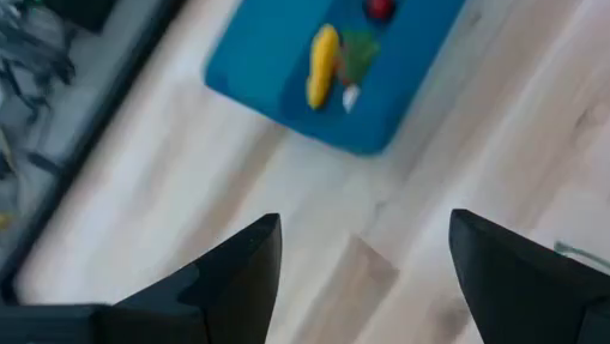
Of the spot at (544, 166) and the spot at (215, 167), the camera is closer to the spot at (544, 166).
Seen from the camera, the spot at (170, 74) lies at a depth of 409 millimeters.
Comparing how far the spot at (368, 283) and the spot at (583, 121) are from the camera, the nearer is the spot at (583, 121).
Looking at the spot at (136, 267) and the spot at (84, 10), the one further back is the spot at (84, 10).
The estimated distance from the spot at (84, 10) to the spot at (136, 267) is 2562 millimeters.
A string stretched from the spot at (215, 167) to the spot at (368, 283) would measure 169 millimeters.
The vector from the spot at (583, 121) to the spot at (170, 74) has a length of 365 millimeters.
